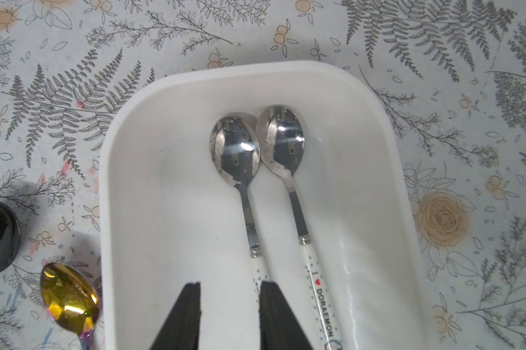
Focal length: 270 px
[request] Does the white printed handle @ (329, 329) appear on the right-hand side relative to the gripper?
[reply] yep
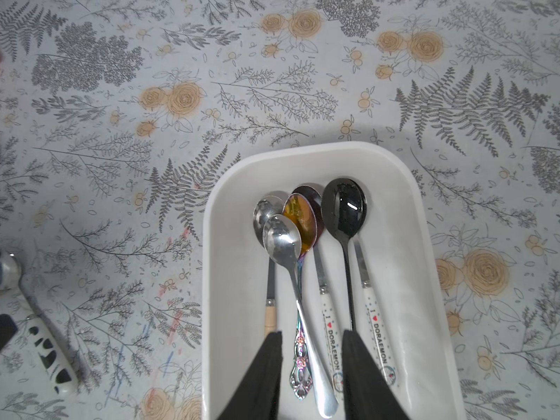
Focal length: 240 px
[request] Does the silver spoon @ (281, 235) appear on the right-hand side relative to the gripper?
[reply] nope
